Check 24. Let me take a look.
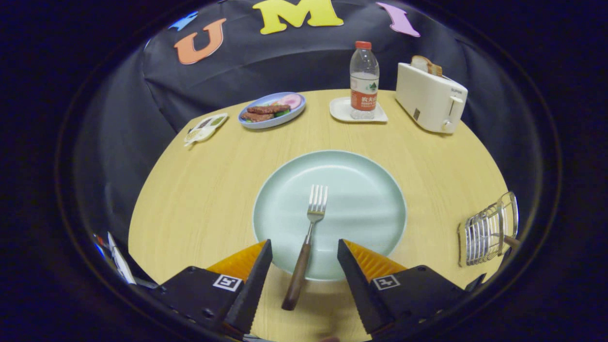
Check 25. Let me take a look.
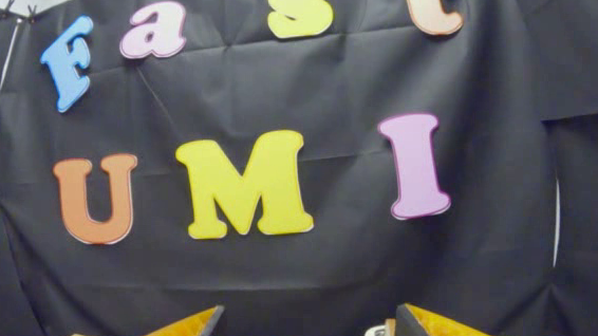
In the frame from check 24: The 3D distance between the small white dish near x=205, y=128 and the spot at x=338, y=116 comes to seventeen inches.
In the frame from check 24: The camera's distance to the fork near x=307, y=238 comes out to seven inches.
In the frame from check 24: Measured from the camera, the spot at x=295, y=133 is fourteen inches away.
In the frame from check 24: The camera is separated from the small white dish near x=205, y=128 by seventeen inches.
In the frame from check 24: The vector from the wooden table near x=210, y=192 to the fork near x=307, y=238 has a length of eight inches.
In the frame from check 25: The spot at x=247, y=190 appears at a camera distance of thirty-five inches.
